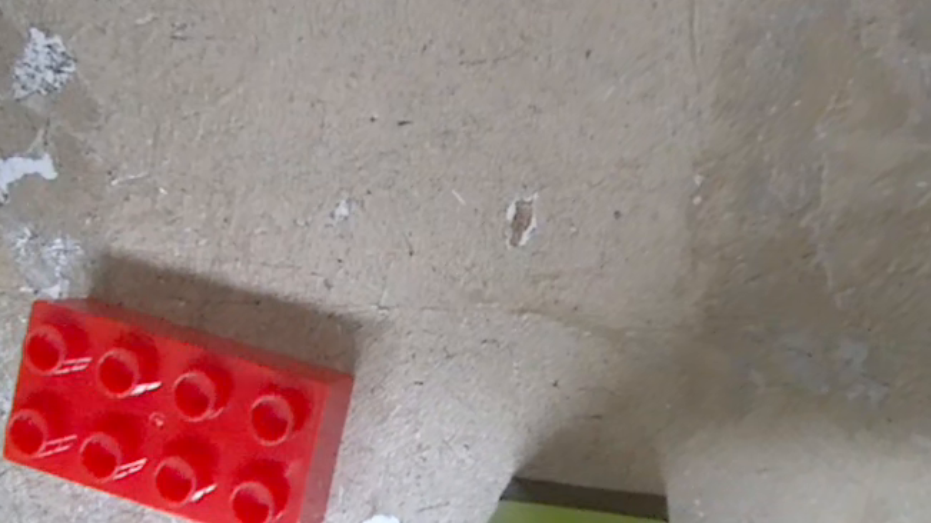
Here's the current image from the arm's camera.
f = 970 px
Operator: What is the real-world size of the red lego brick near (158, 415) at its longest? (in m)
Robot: 0.07m
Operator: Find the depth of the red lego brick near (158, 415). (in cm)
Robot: 19cm
